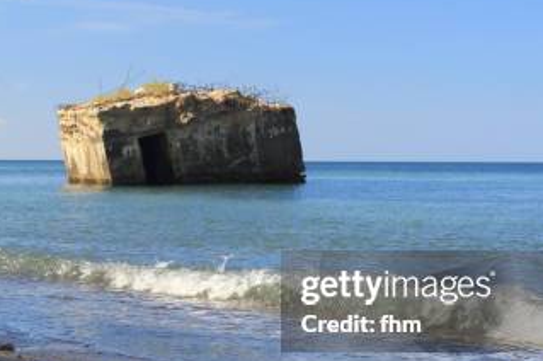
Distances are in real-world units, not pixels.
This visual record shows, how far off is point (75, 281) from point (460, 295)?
5831 millimetres

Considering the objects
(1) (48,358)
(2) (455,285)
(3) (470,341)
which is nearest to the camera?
(1) (48,358)

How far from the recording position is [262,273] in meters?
14.5

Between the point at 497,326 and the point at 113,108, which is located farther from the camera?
the point at 113,108

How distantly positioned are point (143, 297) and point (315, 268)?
405 centimetres

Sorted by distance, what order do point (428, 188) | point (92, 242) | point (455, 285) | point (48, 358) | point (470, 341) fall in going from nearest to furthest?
point (48, 358)
point (470, 341)
point (455, 285)
point (92, 242)
point (428, 188)

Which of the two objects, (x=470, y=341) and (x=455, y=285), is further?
(x=455, y=285)

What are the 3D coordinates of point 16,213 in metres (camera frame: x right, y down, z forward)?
(-8.29, 1.08, 32.64)

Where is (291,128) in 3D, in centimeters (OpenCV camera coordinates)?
(97, -250, 4954)

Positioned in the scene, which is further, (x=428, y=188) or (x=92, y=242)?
(x=428, y=188)

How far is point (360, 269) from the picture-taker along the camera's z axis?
1646cm

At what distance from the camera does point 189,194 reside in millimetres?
41365

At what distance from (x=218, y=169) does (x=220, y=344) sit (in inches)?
1502

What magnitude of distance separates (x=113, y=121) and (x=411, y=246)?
2688 centimetres

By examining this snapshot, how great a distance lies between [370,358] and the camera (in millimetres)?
9568

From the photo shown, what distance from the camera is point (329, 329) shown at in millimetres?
11553

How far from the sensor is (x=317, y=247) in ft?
69.2

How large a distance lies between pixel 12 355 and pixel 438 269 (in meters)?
9.57

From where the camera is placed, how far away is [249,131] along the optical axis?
158ft

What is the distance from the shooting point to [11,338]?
1004 cm

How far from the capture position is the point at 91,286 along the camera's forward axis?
48.9ft

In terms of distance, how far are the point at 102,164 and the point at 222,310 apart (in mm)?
36091

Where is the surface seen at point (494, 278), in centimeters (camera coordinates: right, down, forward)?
(327, 144, 1535)
